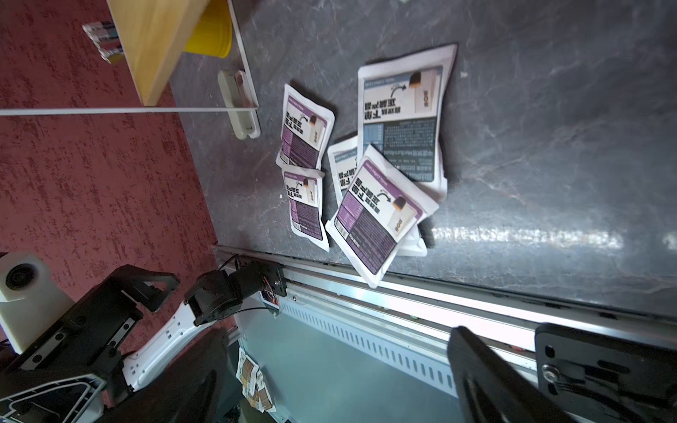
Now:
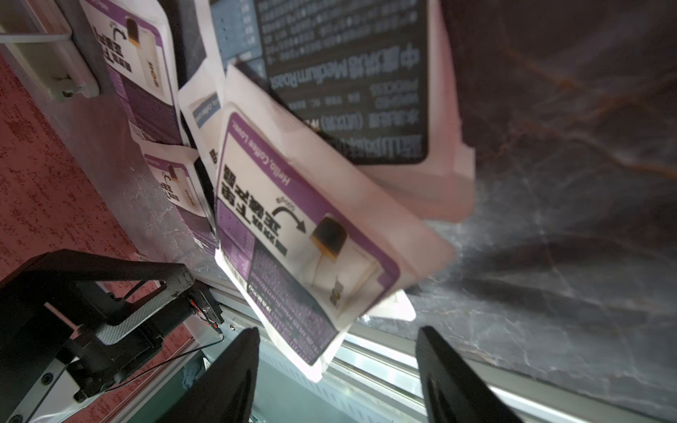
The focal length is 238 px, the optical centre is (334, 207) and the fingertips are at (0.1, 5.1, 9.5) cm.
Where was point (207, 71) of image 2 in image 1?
[350, 142]
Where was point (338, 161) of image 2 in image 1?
[405, 178]
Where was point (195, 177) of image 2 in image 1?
[320, 185]
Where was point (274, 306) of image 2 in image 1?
[362, 242]
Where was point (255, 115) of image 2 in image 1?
[376, 162]
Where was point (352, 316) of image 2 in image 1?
[404, 232]
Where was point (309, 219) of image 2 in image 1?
[393, 197]
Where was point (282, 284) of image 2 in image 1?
[371, 228]
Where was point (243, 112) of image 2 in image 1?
[371, 160]
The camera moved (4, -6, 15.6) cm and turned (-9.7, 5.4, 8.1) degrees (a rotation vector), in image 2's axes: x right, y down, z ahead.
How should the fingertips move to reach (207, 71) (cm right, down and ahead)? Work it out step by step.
In image 1: (350, 142)
Lens distortion: small
With the camera's turn undone = (350, 142) rotated by (9.7, -5.4, -8.1) degrees = (315, 96)
Parallax in x = 315 - 207 = 108 px
Pixels from centre = 315 - 334 = -19 px
Depth = (focal length · move right - pixels from centre · move ahead) / parallax = (238 · 4 - (-19) · 15.6) / 108 = (952 - (-296.4)) / 108 = 1248.4 / 108 = 11.6 cm
Right of the camera ≈ -6.2 cm
Down from the camera ≈ -6.2 cm
Offset = (right, down, depth) - fingertips = (-6.2, -6.2, 11.6) - (0.1, 5.1, 9.5) = (-6.3, -11.3, 2.1) cm
Between the fingers? no
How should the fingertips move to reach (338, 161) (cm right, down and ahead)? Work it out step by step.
In image 1: (405, 178)
Lens distortion: small
With the camera's turn undone = (405, 178) rotated by (9.7, -5.4, -8.1) degrees = (376, 129)
Parallax in x = 376 - 338 = 38 px
Pixels from centre = 376 - 334 = 42 px
Depth = (focal length · move right - pixels from centre · move ahead) / parallax = (238 · 4 - 42 · 15.6) / 38 = (952 - 655.2) / 38 = 296.8 / 38 = 7.8 cm
Right of the camera = (x - centre x) · depth / focal length = (338 - 334) · 7.8 / 238 = 0.1 cm
Down from the camera = (y - centre y) · depth / focal length = (161 - 207) · 7.8 / 238 = -1.5 cm
Offset = (right, down, depth) - fingertips = (0.1, -1.5, 7.8) - (0.1, 5.1, 9.5) = (0.0, -6.6, -1.7) cm
Between the fingers? no
